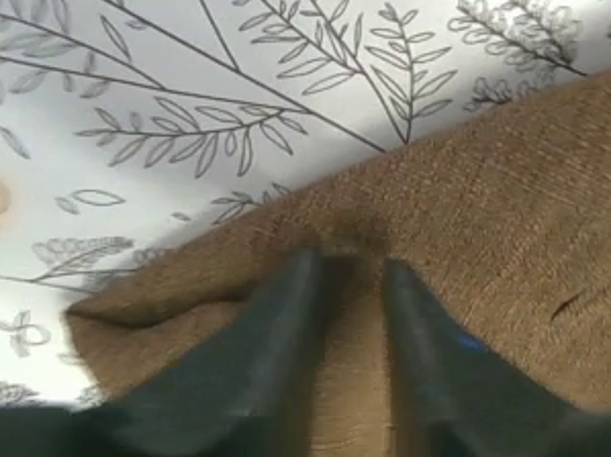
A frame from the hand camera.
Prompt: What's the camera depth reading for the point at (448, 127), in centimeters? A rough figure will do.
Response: approx. 15 centimetres

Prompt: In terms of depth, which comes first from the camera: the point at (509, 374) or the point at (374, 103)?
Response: the point at (509, 374)

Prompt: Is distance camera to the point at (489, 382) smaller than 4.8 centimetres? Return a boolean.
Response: false

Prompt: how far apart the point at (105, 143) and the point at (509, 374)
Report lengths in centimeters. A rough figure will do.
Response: approx. 9 centimetres

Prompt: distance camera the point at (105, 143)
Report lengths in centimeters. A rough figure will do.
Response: approx. 15 centimetres

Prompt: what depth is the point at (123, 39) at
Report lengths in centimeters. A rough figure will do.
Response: approx. 14 centimetres

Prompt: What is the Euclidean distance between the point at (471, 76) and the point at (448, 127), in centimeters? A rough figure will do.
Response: approx. 1 centimetre

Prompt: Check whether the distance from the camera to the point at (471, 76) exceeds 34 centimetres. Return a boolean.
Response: false

